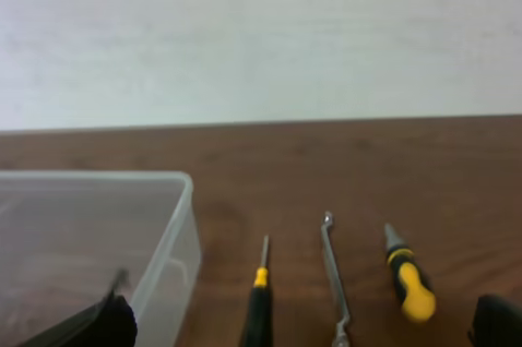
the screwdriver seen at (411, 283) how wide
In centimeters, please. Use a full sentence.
From the image, the width of the screwdriver seen at (411, 283) is estimated at 2.4 centimeters.
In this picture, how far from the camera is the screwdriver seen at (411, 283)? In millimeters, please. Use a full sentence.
Measured from the camera, the screwdriver seen at (411, 283) is 307 millimeters away.
